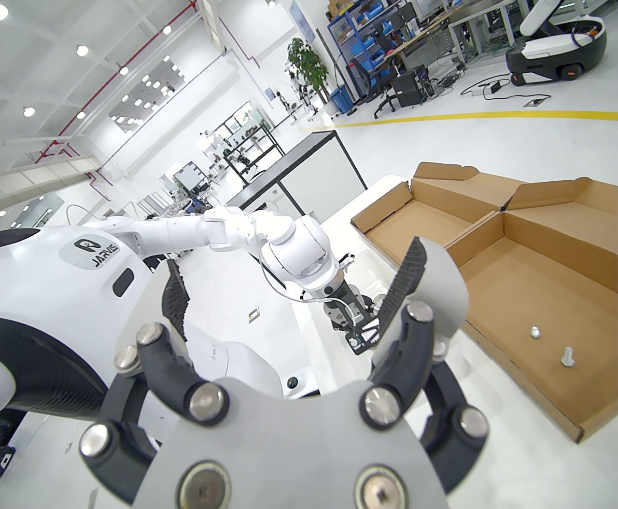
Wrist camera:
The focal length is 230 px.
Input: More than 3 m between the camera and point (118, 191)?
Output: Yes.
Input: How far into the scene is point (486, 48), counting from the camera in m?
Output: ~3.04 m.
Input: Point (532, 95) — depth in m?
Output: ~1.81 m.
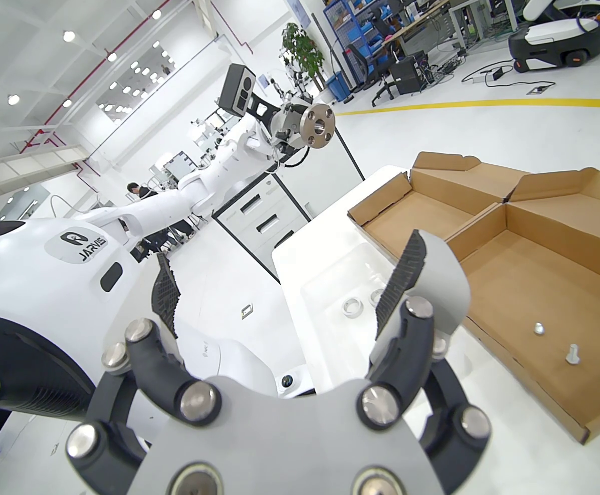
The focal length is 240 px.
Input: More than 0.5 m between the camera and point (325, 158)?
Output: Yes.
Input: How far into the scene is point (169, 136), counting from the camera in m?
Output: ~5.38 m.
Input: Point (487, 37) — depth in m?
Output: ~3.01 m.
